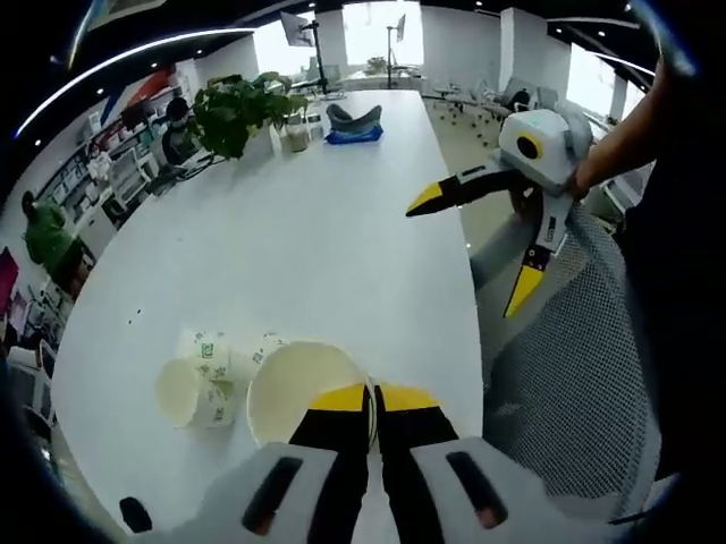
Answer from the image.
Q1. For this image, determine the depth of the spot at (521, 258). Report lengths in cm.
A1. about 27 centimeters

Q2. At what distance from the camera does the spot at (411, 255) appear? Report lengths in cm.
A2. about 36 centimeters

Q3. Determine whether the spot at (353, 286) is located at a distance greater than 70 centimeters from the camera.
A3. nope

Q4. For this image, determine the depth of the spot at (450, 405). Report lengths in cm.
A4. about 22 centimeters

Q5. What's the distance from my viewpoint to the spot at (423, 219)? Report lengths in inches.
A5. about 16 inches

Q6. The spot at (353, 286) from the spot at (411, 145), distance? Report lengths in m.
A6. about 0.51 meters

